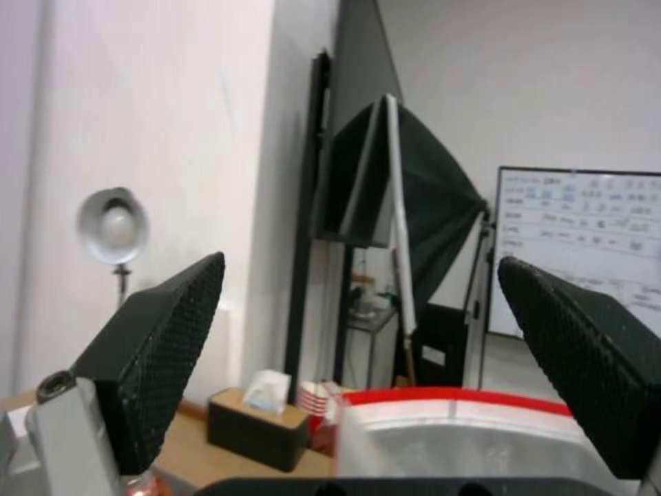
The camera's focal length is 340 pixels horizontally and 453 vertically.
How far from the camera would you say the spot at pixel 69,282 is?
about 1016 mm
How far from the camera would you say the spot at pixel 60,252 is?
about 1031 mm
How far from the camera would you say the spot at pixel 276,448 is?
about 716 mm
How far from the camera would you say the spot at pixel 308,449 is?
about 818 mm
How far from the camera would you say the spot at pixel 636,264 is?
about 2021 mm
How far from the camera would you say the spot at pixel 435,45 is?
about 2574 mm
